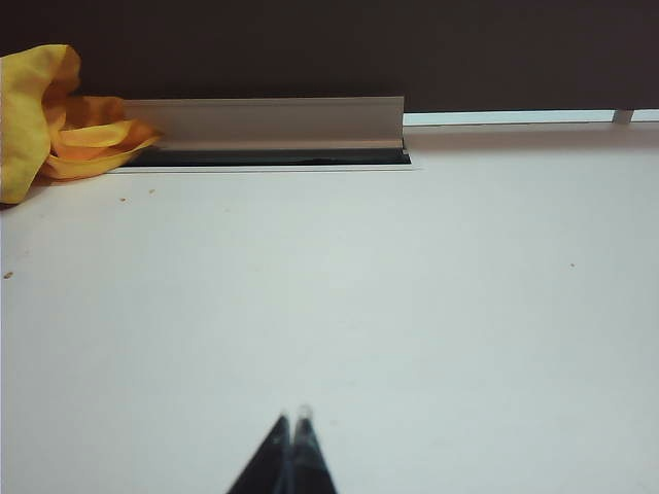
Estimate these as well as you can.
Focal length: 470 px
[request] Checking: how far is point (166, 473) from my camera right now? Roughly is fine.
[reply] 24 centimeters.
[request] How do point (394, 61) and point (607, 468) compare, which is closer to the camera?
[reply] Point (607, 468).
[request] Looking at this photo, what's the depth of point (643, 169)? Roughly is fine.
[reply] 54 centimeters.
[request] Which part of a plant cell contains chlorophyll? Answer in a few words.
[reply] The chloroplasts
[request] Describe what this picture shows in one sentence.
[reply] A mostly bare white surface is seen from above a dark gripper tip, with a crumpled yellow-orange cloth at the upper left and a dark panel along the top.
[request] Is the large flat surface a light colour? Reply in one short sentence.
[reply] Yes, the surface is white or very pale.
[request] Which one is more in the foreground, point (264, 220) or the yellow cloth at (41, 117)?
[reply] Point (264, 220).
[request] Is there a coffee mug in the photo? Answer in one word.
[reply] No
